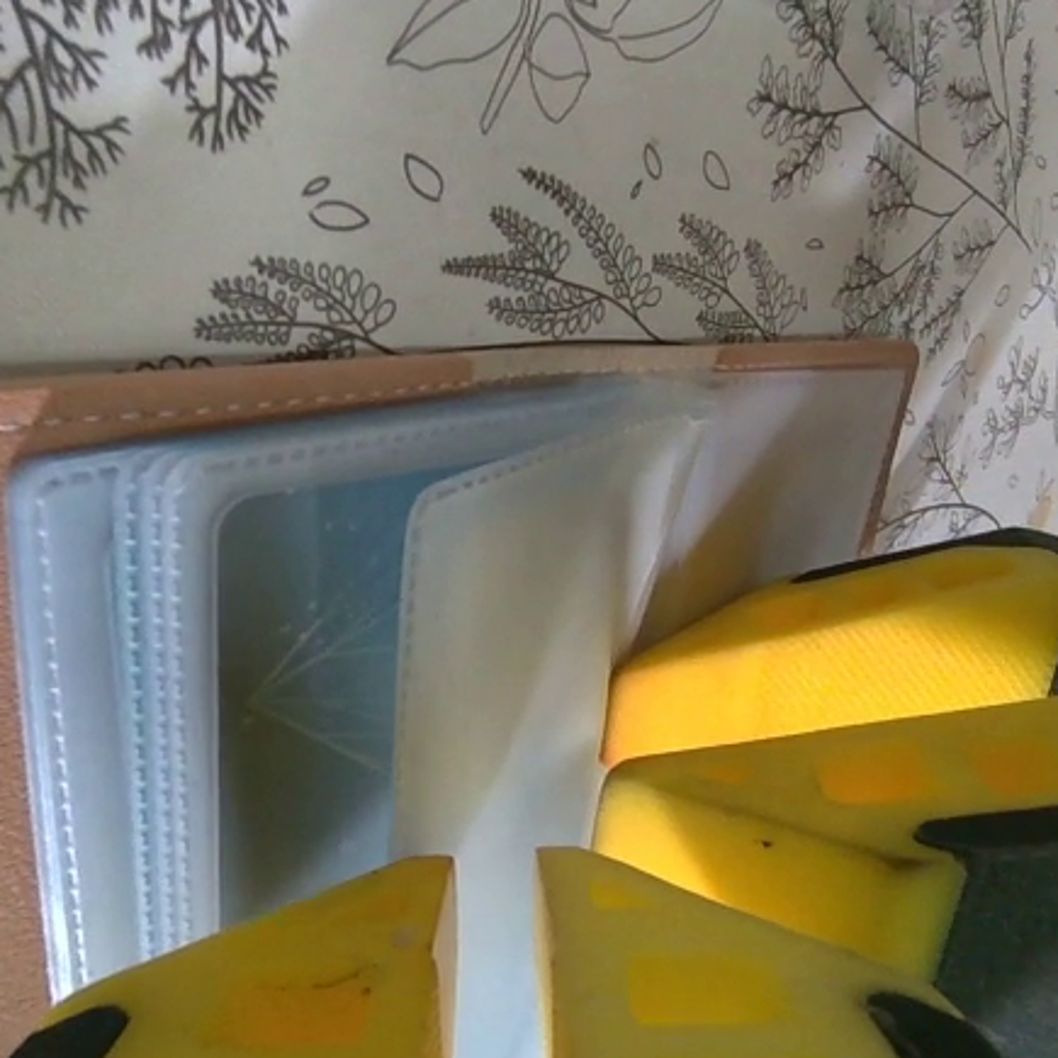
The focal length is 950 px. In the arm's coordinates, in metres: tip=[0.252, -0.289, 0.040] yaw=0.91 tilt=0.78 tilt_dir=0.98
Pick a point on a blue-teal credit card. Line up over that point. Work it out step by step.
Blue-teal credit card: at (302, 672)
Going straight down, the gripper lands at: (392, 822)
Error right in the image ≈ -0.009 m
Error up in the image ≈ 0.023 m
Image right, in the arm's axes = (cos(yaw), sin(yaw)) = (cos(0.91), sin(0.91)) = (0.614, 0.790)
Image up, in the arm's axes = (-sin(yaw), cos(yaw)) = (-0.790, 0.614)
Move = error right × image right + error up × image up = -0.009 × (0.614, 0.790) + 0.023 × (-0.790, 0.614) = (-0.024, 0.007) m
Target = tip + move = (0.252, -0.289) + (-0.024, 0.007) = (0.228, -0.282) m
Distance to move = √((-0.024)² + 0.007²) = 0.025 m
Lined up already (within 0.02 m)? 0.025 ≥ 0.02, so no
